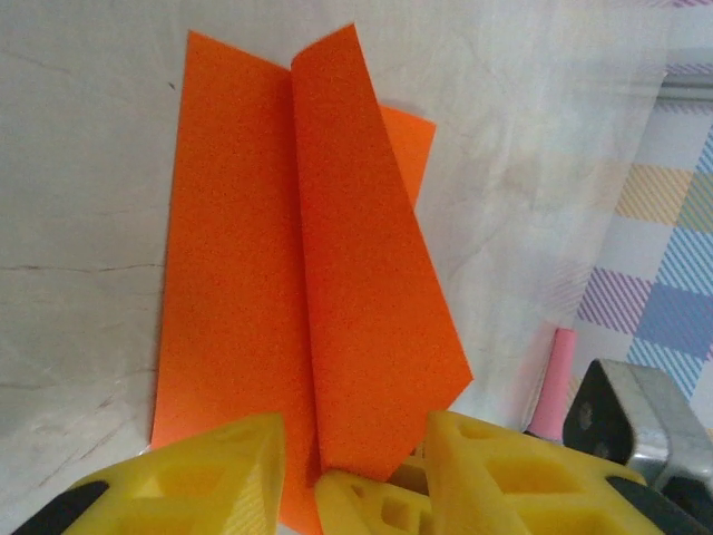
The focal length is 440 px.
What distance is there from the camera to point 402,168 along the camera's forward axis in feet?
0.53

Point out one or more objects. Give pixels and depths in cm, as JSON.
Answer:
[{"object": "paper", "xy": [280, 256], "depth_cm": 12.5}]

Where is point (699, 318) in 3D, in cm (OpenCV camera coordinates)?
(48.8, 6.9, 60.5)

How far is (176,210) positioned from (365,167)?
4.5cm

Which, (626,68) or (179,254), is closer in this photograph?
(179,254)

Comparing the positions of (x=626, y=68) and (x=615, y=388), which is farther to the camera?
(x=626, y=68)

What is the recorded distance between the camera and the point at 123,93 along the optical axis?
0.266ft

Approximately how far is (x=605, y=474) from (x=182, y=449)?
0.218 ft

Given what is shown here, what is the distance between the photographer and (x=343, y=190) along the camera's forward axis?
0.360ft

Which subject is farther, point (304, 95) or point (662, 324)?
point (662, 324)

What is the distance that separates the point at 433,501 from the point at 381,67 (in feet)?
0.39

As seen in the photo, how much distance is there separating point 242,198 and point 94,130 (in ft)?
0.12

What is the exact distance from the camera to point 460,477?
66mm

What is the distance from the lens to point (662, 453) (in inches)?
4.70

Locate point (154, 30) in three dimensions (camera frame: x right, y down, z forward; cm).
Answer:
(-3.7, -4.5, 8.2)

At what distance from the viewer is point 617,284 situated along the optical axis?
2.184ft

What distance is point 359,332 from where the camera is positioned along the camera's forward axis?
12.9cm

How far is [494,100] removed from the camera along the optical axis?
0.677ft
